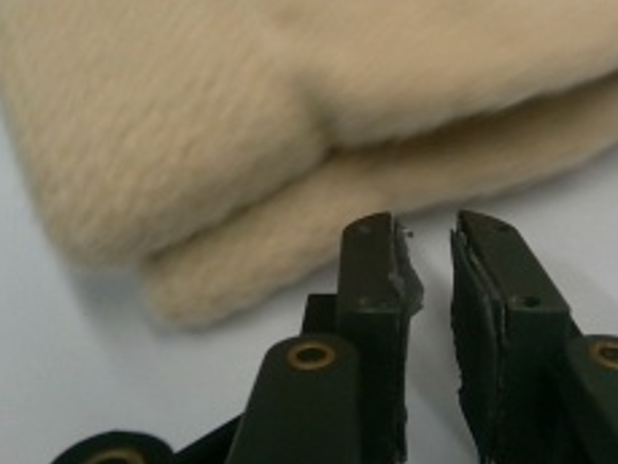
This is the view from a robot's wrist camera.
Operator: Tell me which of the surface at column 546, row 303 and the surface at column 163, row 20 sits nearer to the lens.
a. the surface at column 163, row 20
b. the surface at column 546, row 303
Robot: b.
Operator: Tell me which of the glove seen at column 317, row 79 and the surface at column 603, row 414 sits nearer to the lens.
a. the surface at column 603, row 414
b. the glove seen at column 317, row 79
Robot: a.
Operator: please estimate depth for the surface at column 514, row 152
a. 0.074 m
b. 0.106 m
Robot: b.
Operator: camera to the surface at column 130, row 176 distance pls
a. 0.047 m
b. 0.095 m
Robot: b.
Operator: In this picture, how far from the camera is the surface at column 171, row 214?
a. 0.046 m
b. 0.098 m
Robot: b.
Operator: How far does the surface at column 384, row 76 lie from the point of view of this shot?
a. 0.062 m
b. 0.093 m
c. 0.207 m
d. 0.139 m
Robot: b.
